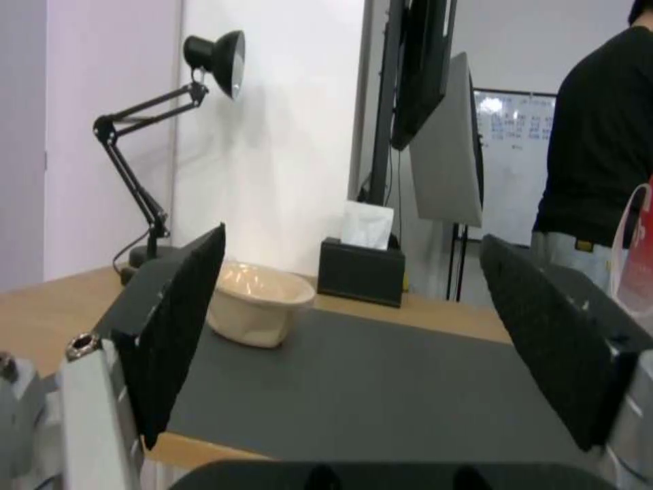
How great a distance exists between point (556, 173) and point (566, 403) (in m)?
1.455

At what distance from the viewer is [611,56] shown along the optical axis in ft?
3.751

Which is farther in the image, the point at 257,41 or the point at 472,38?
the point at 472,38

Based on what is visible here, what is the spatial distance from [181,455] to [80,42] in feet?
3.588

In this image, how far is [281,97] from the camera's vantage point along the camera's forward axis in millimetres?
954

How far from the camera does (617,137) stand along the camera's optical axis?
1100 mm

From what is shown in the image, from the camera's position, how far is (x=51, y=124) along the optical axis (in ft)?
3.325

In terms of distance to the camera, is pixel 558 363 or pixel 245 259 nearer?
pixel 558 363

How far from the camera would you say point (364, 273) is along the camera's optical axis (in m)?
0.779

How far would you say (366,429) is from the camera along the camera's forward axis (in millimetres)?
343

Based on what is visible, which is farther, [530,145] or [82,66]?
[530,145]

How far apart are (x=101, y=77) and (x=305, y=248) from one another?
0.729m

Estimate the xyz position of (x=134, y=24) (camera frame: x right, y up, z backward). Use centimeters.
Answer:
(-56.1, 48.9, -96.1)

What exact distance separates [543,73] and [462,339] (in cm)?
279.4

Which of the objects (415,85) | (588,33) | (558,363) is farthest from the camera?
(588,33)

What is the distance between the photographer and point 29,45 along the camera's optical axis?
0.942 meters

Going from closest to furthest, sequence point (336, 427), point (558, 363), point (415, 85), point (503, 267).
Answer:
point (558, 363), point (503, 267), point (336, 427), point (415, 85)

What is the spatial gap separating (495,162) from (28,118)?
281.9 cm

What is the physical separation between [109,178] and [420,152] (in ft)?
5.579

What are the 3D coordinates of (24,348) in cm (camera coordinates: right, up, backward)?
(-36.5, -9.3, -39.6)

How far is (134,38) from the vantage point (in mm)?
964

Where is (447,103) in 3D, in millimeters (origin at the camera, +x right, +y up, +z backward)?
(671, 586, -1796)

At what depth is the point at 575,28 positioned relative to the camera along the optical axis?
260.3 cm
